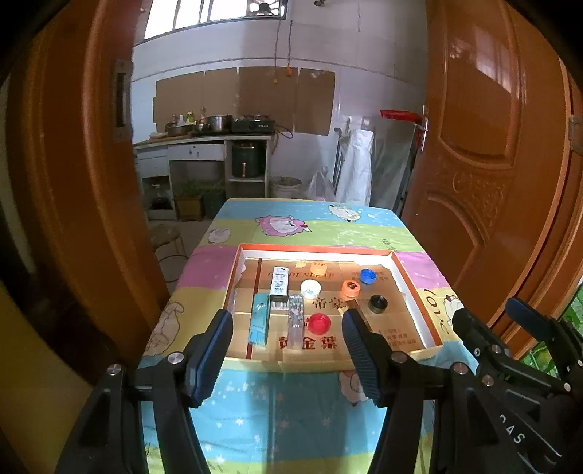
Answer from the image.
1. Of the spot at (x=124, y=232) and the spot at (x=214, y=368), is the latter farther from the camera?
no
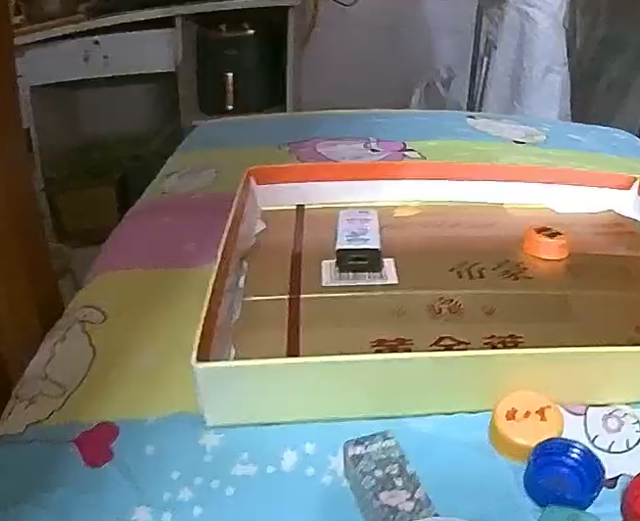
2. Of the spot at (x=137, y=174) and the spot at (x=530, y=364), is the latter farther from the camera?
no
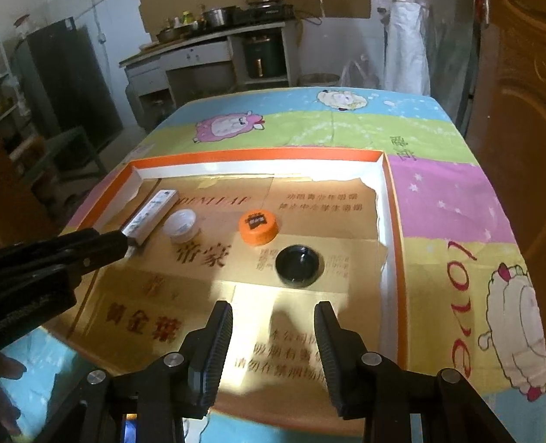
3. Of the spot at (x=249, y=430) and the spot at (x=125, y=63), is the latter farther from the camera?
yes
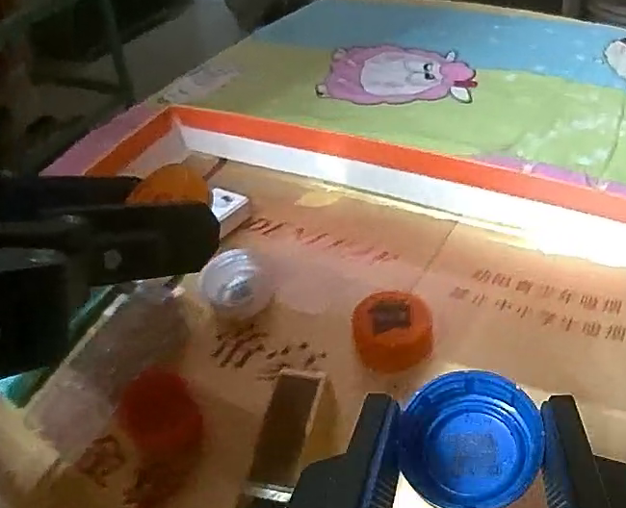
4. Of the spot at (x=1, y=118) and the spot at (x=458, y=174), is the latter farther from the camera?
no
